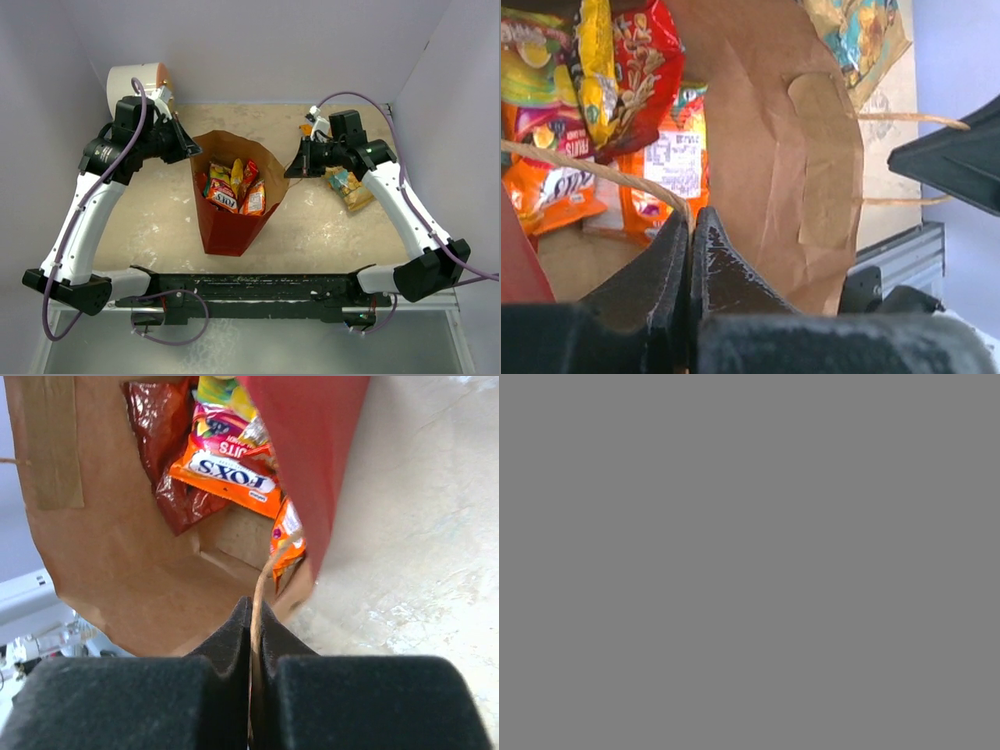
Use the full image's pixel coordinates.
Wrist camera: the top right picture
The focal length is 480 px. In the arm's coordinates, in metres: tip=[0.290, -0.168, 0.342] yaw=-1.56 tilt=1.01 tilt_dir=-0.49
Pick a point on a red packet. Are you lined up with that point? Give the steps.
Red packet: at (648, 63)
Going straight down, the gripper lands at: (521, 175)
Error right in the image: about 0.101 m
Error up in the image: about 0.084 m
Image right, in the arm's axes = (cos(yaw), sin(yaw)) = (cos(-1.56), sin(-1.56)) = (0.011, -1.000)
Image up, in the arm's axes = (-sin(yaw), cos(yaw)) = (1.000, 0.011)
Move = error right * image right + error up * image up = 0.101 * (0.011, -1.000) + 0.084 * (1.000, 0.011) = (0.085, -0.100) m
Goal = tip + move = (0.290, -0.168) + (0.085, -0.100) = (0.375, -0.268) m
Distance to move = sqrt(0.085^2 + (-0.100)^2) = 0.131 m
Lined up (within 0.02 m)? 0.131 >= 0.02, so no
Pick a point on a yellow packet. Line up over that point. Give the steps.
Yellow packet: at (595, 71)
Going straight down, the gripper lands at: (521, 175)
Error right in the image: about 0.055 m
Error up in the image: about 0.072 m
Image right, in the arm's axes = (cos(yaw), sin(yaw)) = (cos(-1.56), sin(-1.56)) = (0.011, -1.000)
Image up, in the arm's axes = (-sin(yaw), cos(yaw)) = (1.000, 0.011)
Move = error right * image right + error up * image up = 0.055 * (0.011, -1.000) + 0.072 * (1.000, 0.011) = (0.073, -0.054) m
Goal = tip + move = (0.290, -0.168) + (0.073, -0.054) = (0.363, -0.222) m
Distance to move = sqrt(0.073^2 + (-0.054)^2) = 0.091 m
Lined up before the move (within 0.02 m)? 0.091 >= 0.02, so no
